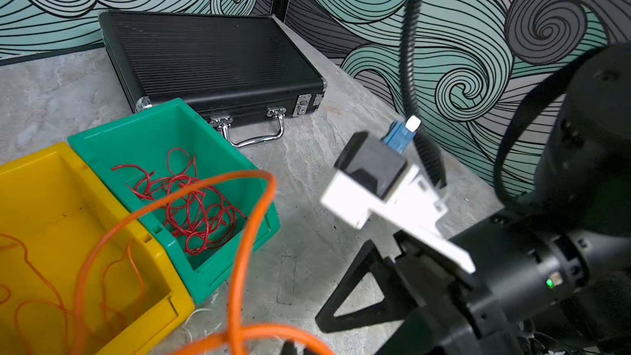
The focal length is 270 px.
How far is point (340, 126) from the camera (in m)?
0.515
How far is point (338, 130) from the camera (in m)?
0.507
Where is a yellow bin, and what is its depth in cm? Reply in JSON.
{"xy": [41, 199], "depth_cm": 25.2}
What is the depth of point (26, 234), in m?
0.259
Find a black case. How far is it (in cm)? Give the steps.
Location: (228, 63)
Edges: (113, 64), (319, 74)
Apparent size = sqrt((319 - 113)**2 + (74 - 64)**2) = 206 px
Physical size ~ 30.3 cm
Distance from the camera = focal length * physical size / apparent size = 270 * 30.3 / 206 = 39.7 cm
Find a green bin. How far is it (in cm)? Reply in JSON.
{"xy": [137, 139], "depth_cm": 29.5}
